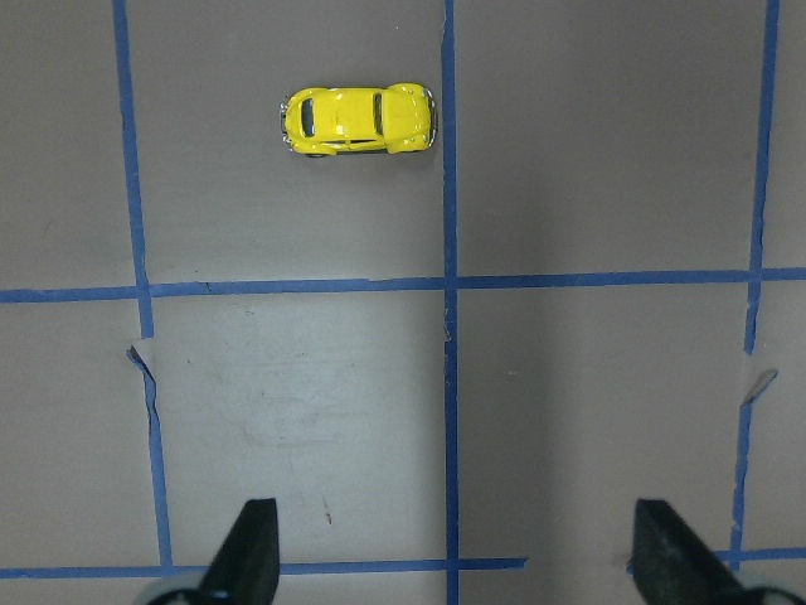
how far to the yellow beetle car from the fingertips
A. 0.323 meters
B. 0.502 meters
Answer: A
